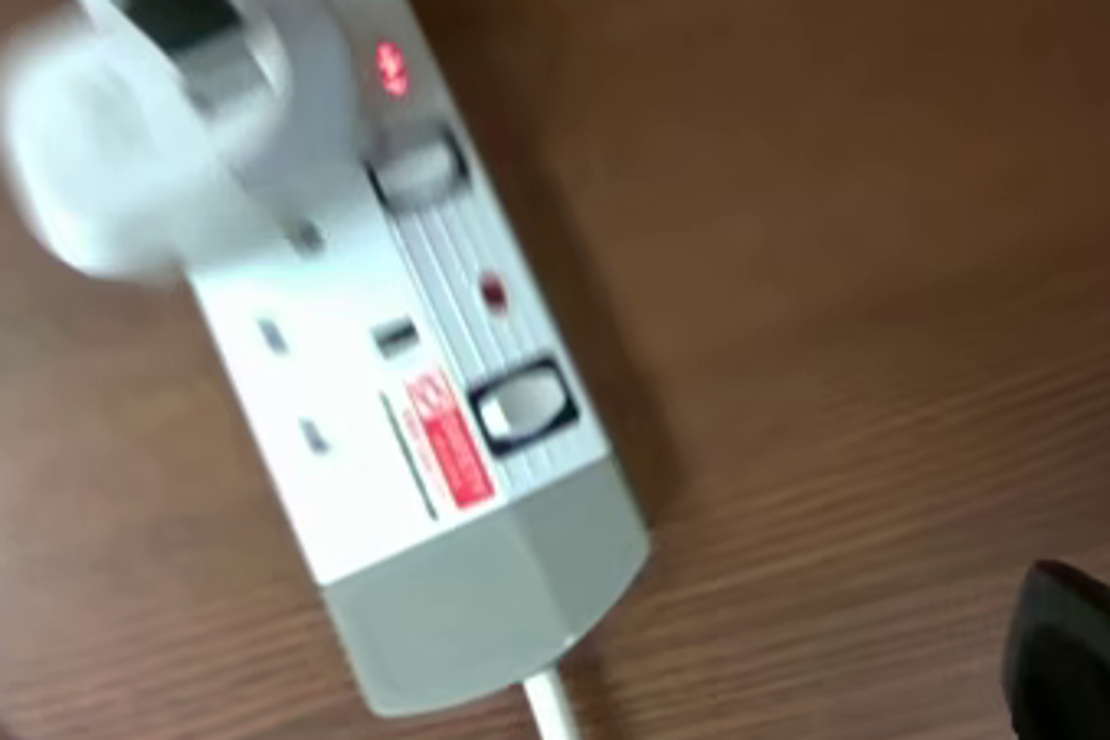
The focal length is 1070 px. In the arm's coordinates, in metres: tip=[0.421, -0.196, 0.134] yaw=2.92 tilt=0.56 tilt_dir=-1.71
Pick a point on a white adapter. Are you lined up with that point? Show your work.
White adapter: at (257, 162)
Going straight down, the gripper lands at: (529, 474)
Gap right in the picture: about -0.048 m
Gap up in the picture: about 0.058 m
Picture right, in the arm's axes = (cos(yaw), sin(yaw)) = (cos(2.92), sin(2.92)) = (-0.976, 0.220)
Picture up, in the arm's axes = (-sin(yaw), cos(yaw)) = (-0.220, -0.976)
Move = gap right * picture right + gap up * picture up = -0.048 * (-0.976, 0.220) + 0.058 * (-0.220, -0.976) = (0.034, -0.067) m
Target = tip + move = (0.421, -0.196) + (0.034, -0.067) = (0.455, -0.263) m
Distance to move = sqrt(0.034^2 + (-0.067)^2) = 0.075 m
Lined up (within 0.02 m)? 0.075 >= 0.02, so no
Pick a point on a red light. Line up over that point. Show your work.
Red light: at (394, 76)
Going straight down, the gripper lands at: (529, 474)
Gap right in the picture: about -0.029 m
Gap up in the picture: about 0.083 m
Picture right, in the arm's axes = (cos(yaw), sin(yaw)) = (cos(2.92), sin(2.92)) = (-0.976, 0.220)
Picture up, in the arm's axes = (-sin(yaw), cos(yaw)) = (-0.220, -0.976)
Move = gap right * picture right + gap up * picture up = -0.029 * (-0.976, 0.220) + 0.083 * (-0.220, -0.976) = (0.010, -0.087) m
Target = tip + move = (0.421, -0.196) + (0.010, -0.087) = (0.431, -0.283) m
Distance to move = sqrt(0.010^2 + (-0.087)^2) = 0.088 m
Lined up before moving (within 0.02 m)? 0.088 >= 0.02, so no
